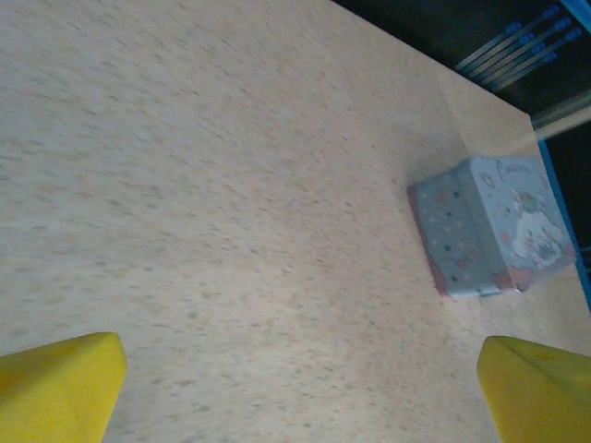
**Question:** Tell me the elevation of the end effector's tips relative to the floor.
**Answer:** 14.4 centimetres

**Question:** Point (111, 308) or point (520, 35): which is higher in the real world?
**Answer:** point (520, 35)

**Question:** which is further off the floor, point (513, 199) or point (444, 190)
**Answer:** point (513, 199)

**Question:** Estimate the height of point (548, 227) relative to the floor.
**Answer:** 7.6 centimetres

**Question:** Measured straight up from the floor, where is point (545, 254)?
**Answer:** 7.5 centimetres

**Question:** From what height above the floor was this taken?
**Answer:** 22.6 centimetres

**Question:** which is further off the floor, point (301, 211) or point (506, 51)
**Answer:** point (506, 51)

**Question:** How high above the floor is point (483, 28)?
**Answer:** 6.2 centimetres

